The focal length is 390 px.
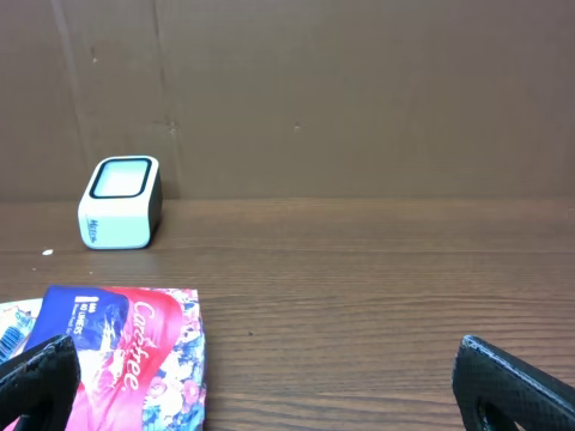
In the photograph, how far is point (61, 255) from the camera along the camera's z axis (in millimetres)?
480

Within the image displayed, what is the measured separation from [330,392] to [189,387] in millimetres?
118

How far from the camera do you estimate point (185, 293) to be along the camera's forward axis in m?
0.318

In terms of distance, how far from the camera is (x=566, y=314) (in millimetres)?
389

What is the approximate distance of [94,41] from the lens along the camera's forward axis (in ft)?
1.773

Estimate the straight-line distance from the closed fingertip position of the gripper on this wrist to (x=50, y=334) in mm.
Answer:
223

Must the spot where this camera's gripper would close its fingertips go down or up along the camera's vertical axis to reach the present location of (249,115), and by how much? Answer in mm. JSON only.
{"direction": "up", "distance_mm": 187}

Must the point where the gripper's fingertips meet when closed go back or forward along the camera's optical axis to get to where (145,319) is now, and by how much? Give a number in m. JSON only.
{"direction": "forward", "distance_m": 0.182}

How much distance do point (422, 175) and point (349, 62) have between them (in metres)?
0.214

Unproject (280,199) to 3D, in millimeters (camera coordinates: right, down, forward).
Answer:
(-12, -27, 642)

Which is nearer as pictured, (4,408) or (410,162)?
(4,408)

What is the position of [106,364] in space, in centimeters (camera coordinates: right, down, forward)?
(-11.4, 9.4, 23.7)

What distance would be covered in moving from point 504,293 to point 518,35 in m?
0.364

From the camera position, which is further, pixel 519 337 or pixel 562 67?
pixel 562 67

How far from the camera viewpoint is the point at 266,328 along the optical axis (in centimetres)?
36.7

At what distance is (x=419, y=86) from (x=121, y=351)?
52.4cm

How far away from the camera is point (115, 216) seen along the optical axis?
0.471 meters

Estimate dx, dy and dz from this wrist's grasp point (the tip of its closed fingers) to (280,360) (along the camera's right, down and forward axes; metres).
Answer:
(0.000, 0.089, 0.236)

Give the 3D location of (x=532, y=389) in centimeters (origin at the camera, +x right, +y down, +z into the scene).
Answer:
(4.3, 3.1, 7.1)

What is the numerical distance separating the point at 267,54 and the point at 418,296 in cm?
38.2

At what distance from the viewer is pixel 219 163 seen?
0.624 m

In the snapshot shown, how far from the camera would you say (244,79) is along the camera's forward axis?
1.864 feet

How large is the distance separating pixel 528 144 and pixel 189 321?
581mm

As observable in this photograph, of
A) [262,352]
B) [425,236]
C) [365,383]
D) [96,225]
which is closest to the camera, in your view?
[365,383]

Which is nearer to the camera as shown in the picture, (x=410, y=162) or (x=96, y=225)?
(x=96, y=225)

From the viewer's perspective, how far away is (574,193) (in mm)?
652

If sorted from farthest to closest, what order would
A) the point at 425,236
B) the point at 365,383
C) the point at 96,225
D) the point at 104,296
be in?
the point at 425,236, the point at 96,225, the point at 365,383, the point at 104,296
